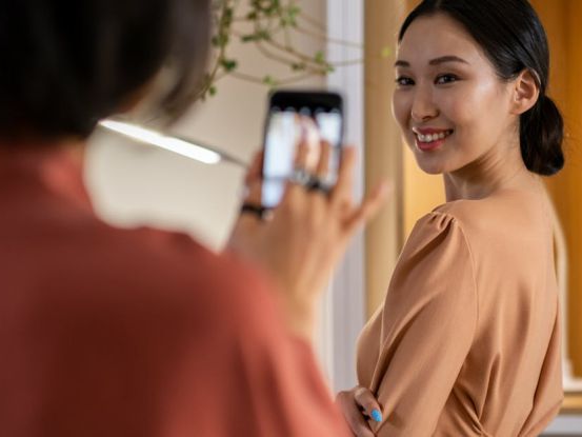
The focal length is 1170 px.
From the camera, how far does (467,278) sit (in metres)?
1.34

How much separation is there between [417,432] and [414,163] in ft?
4.24

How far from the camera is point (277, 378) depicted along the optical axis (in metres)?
0.48

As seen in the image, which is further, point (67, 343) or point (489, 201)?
point (489, 201)

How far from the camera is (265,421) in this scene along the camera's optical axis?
0.49m

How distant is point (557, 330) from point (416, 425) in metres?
0.28

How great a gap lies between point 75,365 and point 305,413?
103mm

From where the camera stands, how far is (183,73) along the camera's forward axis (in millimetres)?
514

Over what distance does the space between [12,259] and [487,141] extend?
111cm

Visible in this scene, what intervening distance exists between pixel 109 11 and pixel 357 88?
6.60 feet

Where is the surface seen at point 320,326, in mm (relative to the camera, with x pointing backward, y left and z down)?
(-2501, -63, 232)

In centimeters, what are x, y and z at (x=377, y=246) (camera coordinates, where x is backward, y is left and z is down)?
(-252, -19, 6)

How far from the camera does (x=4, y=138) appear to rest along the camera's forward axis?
495 mm

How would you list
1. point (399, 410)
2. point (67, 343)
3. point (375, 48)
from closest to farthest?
point (67, 343), point (399, 410), point (375, 48)

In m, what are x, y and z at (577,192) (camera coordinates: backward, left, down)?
(-2.94, -0.72, -0.07)

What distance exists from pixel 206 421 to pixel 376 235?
205cm

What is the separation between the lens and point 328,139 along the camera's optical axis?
0.65 m

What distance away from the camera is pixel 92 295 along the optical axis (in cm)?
45

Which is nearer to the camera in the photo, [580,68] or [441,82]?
[441,82]

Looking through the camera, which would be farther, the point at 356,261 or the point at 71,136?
the point at 356,261

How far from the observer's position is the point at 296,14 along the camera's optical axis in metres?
2.35

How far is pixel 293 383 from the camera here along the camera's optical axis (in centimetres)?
49

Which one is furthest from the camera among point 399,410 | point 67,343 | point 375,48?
point 375,48
